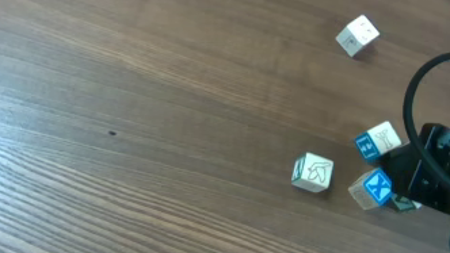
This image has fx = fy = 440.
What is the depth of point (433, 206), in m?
0.371
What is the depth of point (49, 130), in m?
0.433
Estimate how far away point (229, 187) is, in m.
0.451
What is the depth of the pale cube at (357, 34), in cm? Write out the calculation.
Real span ≈ 3.9 cm
Endpoints: (343, 46), (371, 23)
Span in the image = √((371 − 343)² + (46 − 23)²) = 36 px
Distance = focal length × real span ÷ span in the image = 440 × 3.9 ÷ 36 = 47.7 cm
